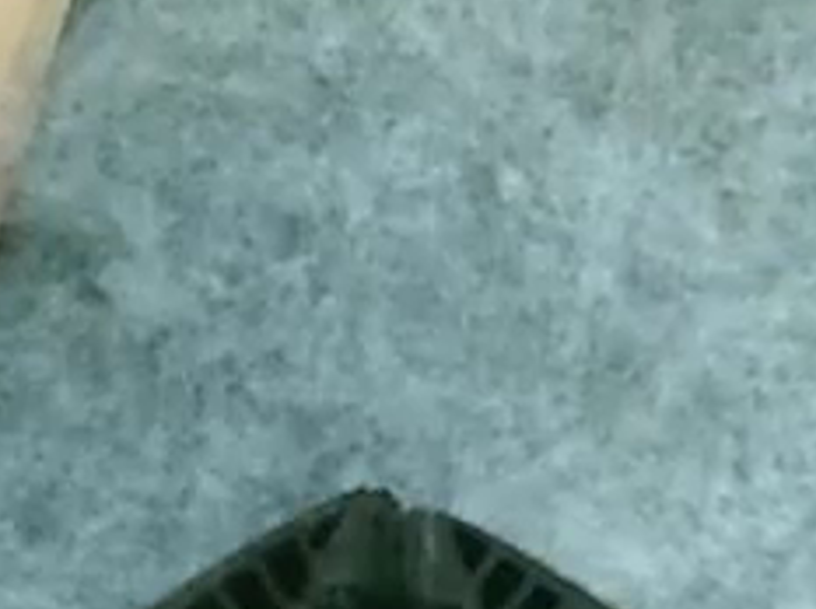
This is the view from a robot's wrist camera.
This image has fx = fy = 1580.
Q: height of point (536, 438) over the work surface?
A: 0.0 cm
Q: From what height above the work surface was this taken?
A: 13.7 cm
